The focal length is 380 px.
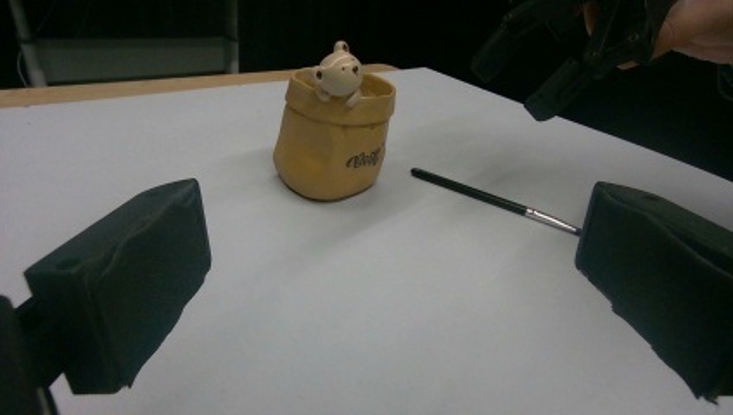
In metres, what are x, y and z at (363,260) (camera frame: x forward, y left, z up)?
(0.231, 0.002, -0.032)

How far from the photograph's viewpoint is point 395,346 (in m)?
0.18

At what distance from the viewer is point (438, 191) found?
0.32m

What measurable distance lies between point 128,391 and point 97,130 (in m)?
0.25

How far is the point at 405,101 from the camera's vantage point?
52.8cm

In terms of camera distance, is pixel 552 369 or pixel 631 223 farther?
pixel 552 369

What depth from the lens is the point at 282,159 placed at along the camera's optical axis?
27.2 cm

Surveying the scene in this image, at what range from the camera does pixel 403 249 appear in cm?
24.7

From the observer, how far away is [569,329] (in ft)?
0.70

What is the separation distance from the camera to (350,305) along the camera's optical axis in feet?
0.65

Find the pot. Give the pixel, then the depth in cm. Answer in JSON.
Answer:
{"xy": [334, 140], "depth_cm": 25.0}

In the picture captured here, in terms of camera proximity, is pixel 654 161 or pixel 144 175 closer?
pixel 144 175

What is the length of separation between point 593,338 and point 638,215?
17.7 centimetres

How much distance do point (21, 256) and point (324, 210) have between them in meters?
0.17

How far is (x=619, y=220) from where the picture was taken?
73 mm

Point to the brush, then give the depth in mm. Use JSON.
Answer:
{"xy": [491, 203], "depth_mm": 321}

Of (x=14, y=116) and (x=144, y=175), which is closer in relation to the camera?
(x=144, y=175)

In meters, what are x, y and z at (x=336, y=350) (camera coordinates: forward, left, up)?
(0.174, 0.014, -0.066)

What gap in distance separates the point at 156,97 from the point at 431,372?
37.2cm
